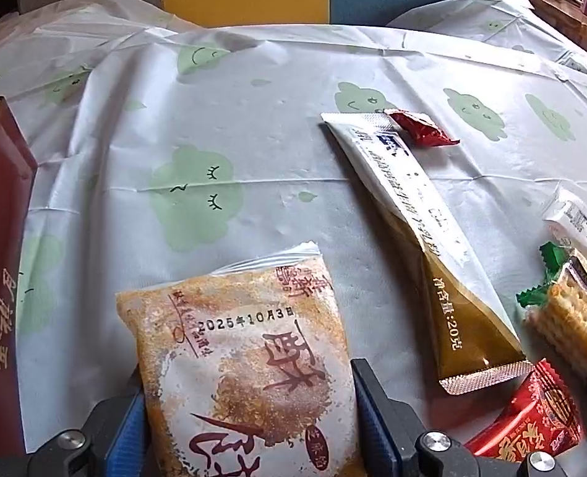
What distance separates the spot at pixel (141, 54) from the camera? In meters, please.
roughly 0.248m
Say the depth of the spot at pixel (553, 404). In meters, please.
roughly 0.102m
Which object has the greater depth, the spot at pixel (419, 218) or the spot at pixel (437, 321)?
the spot at pixel (419, 218)
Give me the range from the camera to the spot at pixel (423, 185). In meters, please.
roughly 0.178m
